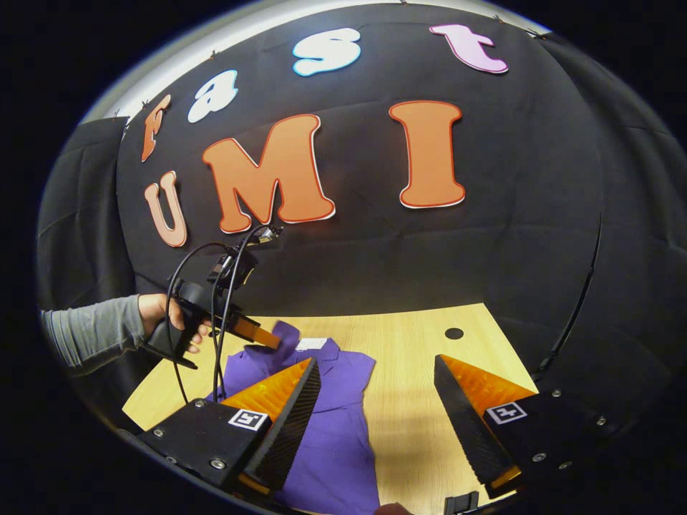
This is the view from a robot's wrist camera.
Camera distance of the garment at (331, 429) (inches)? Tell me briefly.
The garment at (331, 429) appears at a camera distance of 12.5 in.
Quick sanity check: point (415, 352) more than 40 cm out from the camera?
Yep.
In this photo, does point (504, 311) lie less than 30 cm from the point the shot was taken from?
Nope.
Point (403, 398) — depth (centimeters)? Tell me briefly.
From where the picture was taken, point (403, 398) is about 38.4 cm away.
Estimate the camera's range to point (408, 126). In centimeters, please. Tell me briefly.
Measured from the camera, point (408, 126) is 42.2 cm away.
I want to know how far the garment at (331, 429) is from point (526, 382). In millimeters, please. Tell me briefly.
The estimated distance from point (526, 382) to the garment at (331, 429) is 438 mm.
